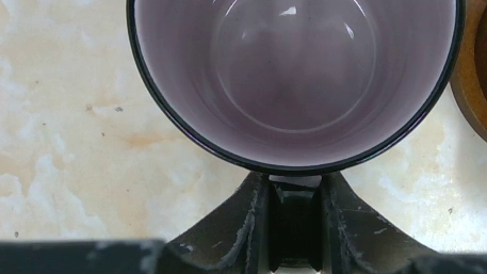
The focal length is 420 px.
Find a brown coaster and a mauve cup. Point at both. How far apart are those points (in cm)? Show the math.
Brown coaster: at (473, 79), depth ≈ 19.7 cm
Mauve cup: at (295, 4), depth ≈ 16.1 cm
Gap in the image plane ≈ 8.8 cm
Depth gap = 19.7 − 16.1 = 3.6 cm
Straight-line distance = √(gap in the image plane² + depth gap²) = √(8.8² + 3.6²) = 9.5 cm
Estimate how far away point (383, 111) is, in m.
0.132
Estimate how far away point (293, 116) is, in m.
0.163
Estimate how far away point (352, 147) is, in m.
0.114
